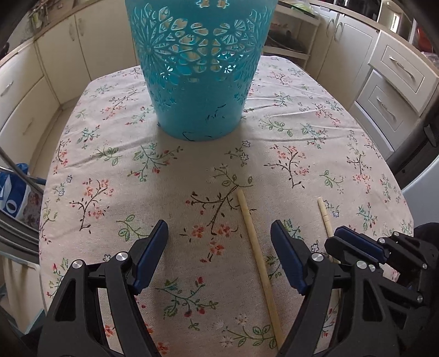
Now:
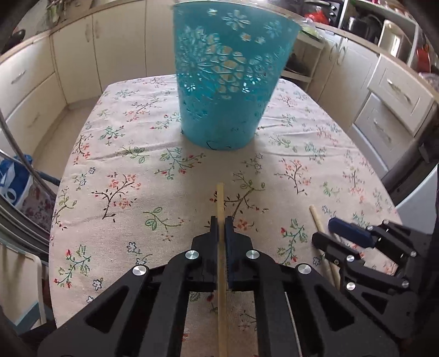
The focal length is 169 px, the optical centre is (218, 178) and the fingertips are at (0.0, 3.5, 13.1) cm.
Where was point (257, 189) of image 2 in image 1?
[243, 186]
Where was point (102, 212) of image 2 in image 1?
[79, 223]
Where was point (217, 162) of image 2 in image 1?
[196, 156]
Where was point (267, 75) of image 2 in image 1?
[242, 46]
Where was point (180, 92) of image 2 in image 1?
[146, 81]
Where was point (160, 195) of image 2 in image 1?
[132, 201]
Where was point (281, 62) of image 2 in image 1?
[260, 31]
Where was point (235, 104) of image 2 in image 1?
[205, 86]
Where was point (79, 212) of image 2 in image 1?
[60, 224]
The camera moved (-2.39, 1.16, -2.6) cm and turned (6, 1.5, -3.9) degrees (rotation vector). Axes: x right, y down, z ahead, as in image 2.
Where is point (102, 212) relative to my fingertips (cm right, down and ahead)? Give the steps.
Same point in image 1: (79, 223)
Lens distortion: too large to triangulate
Depth ≈ 13.0 cm
Right of the camera ≈ -10.9 cm
Down from the camera ≈ 3.2 cm
Offset = (right, down, depth) − fingertips = (-10.9, 3.2, 13.0) − (0.0, 3.5, 13.1) = (-10.9, -0.3, -0.1) cm
Would closing now pinch that exact spot? no
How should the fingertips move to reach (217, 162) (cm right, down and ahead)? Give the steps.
Same point in image 1: (196, 156)
Lens distortion: small
Without the rotation = (196, 156) rotated by (-6, -1.5, 3.9) degrees = (193, 172)
Shift in x = 193 − 217 = -24 px
Pixels from centre = 193 − 218 = -25 px
Depth = (focal length × move right − pixels from centre × move ahead) ÷ shift = (169 × (-2.39) − (-25) × (-2.6)) ÷ (-24) = (-403.91 − 65) ÷ (-24) = -468.91 ÷ (-24) = 19.5 cm
Right of the camera = (x − centre x) × depth ÷ focal length = (217 − 218) × 19.5 ÷ 169 = -0.1 cm
Down from the camera = (y − centre y) × depth ÷ focal length = (162 − 178) × 19.5 ÷ 169 = -1.8 cm
Offset = (right, down, depth) − fingertips = (-0.1, -1.8, 19.5) − (0.0, 3.5, 13.1) = (-0.1, -5.3, 6.4) cm
Would closing now pinch that exact spot? no
